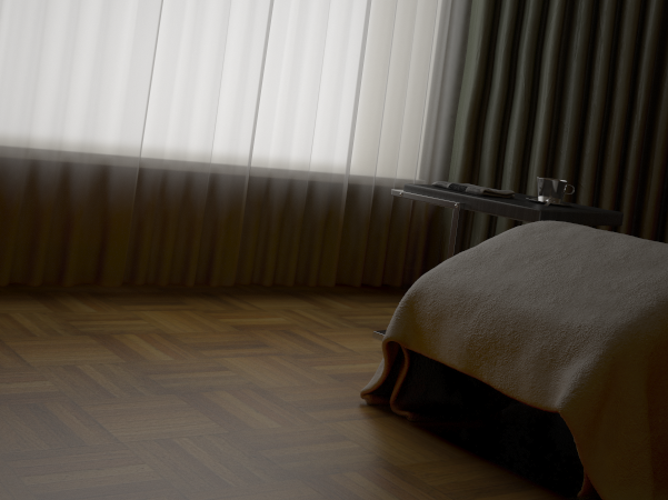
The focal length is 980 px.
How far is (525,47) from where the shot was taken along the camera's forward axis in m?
4.01

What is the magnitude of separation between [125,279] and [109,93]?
654mm

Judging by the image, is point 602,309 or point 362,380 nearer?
point 602,309

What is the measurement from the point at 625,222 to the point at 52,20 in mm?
2408

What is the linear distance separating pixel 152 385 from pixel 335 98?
1.64 meters

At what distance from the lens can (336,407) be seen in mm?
2524

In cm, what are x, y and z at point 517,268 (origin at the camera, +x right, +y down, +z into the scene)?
(43, 4, 239)

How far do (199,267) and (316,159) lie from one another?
0.63 m

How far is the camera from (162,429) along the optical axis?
218cm

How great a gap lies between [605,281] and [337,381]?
2.71ft

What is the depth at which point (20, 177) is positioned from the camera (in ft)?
10.0

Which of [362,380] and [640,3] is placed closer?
[362,380]

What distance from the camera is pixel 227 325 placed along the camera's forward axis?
3.20 m

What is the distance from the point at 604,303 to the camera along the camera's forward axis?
7.06 feet

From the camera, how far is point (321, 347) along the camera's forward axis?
3.10 meters

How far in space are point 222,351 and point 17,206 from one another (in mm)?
825

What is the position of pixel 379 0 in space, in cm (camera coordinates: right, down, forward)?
(19, -99, 385)

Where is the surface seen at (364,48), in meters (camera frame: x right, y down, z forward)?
(0.12, -0.79, 3.79)

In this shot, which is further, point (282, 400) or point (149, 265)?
point (149, 265)

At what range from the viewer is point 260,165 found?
364cm

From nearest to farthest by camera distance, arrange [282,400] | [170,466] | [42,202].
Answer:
1. [170,466]
2. [282,400]
3. [42,202]

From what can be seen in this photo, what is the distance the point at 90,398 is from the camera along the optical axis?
7.55 feet

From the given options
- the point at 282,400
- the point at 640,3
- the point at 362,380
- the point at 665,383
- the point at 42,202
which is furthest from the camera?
the point at 640,3
